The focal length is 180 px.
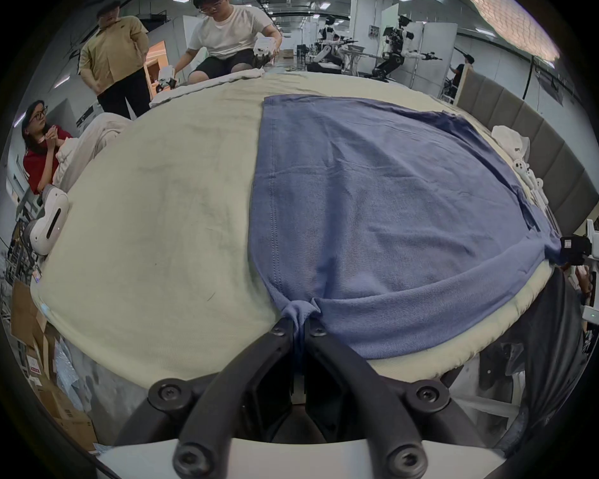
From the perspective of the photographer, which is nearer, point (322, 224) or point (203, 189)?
point (322, 224)

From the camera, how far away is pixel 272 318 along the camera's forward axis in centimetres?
12.3

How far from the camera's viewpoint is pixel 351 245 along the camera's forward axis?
0.452 ft

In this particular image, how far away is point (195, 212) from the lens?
0.169m

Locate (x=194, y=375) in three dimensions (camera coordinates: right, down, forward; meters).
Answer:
(-0.079, 0.102, 0.095)

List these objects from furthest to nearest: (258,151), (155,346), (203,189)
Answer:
1. (258,151)
2. (203,189)
3. (155,346)

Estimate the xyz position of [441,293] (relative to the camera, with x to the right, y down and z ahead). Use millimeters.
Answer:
(112, 42, 109)

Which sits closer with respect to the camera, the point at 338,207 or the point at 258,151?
the point at 338,207

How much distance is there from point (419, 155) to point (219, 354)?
0.326 meters

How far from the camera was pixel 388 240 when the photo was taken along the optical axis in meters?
0.141

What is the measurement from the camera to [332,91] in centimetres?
39.4

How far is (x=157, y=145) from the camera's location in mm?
263

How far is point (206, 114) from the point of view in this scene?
32.5 cm

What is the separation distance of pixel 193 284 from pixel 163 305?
0.037 meters

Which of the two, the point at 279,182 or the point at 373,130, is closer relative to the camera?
the point at 279,182

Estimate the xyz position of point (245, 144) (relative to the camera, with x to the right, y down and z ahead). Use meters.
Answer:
(-0.076, -0.134, 0.226)

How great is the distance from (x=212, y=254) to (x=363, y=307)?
0.129 m

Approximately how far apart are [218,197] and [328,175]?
0.389 feet

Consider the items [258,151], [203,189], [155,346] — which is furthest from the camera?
[258,151]

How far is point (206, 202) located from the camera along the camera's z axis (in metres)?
0.174

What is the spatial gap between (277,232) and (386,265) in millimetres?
92

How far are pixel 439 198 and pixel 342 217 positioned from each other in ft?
0.411

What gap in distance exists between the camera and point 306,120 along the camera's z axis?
0.810 ft
